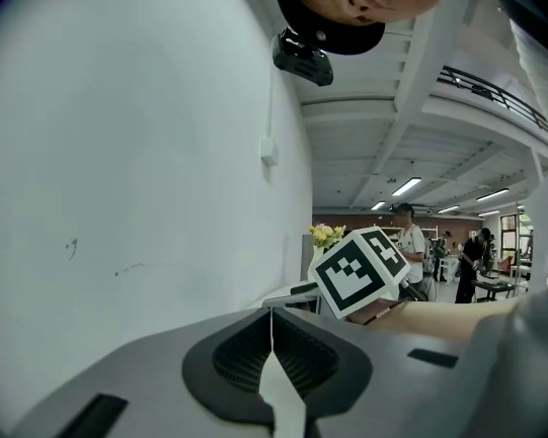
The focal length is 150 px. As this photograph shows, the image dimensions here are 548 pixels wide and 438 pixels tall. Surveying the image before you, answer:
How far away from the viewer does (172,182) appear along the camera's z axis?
23.4cm

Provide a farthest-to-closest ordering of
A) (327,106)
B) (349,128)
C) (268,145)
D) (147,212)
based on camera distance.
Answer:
(349,128), (327,106), (268,145), (147,212)

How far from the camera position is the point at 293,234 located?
113.1cm

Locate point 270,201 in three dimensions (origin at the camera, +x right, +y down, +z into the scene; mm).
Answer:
(-14, -77, 680)

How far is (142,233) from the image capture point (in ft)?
0.594

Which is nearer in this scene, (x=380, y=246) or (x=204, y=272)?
(x=380, y=246)

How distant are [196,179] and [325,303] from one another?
0.307 m

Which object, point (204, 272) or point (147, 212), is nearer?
point (147, 212)

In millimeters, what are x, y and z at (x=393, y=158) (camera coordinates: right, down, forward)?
(2350, -1246, 2514)

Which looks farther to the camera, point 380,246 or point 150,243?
point 150,243

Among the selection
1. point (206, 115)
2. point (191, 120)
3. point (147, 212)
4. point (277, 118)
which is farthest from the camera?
point (277, 118)

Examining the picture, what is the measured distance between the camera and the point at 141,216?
0.181 meters

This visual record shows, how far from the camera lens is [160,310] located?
19.1cm

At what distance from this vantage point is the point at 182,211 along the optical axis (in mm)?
255

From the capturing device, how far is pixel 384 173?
319.4cm

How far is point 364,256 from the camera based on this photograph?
12.5cm

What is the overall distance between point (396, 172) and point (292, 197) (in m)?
3.503

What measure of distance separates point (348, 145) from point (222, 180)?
276.0cm

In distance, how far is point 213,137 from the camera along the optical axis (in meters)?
0.326

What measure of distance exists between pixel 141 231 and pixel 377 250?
296 mm

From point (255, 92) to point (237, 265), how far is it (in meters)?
0.657

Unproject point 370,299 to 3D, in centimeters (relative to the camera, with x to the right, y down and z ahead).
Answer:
(8.5, 6.9, 11.0)

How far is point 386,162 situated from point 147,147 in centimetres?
374.7
